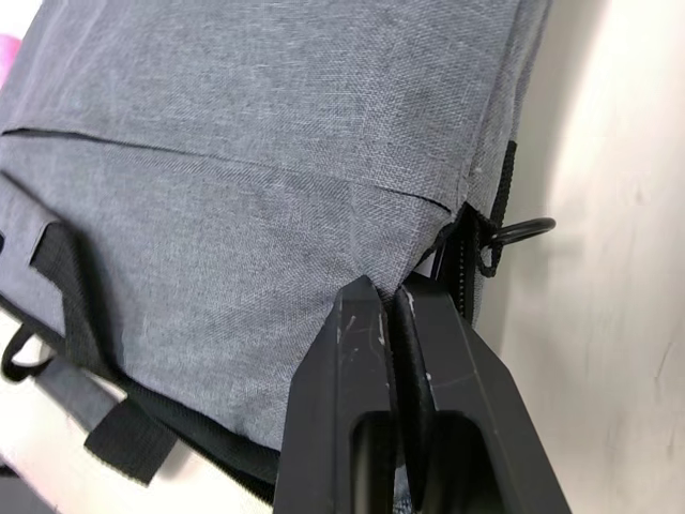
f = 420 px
1. Pick the farther one: pixel [128, 33] or pixel [551, 300].
Pixel [128, 33].
2. Which is the closer of the two, pixel [66, 236] or pixel [221, 44]?
Pixel [221, 44].
3. What's nearer the camera in this picture, pixel [138, 416] or pixel [590, 433]?
Pixel [590, 433].
4. For this image, determine the depth of pixel [391, 64]. (Unit: inches)
Approx. 3.8 inches.
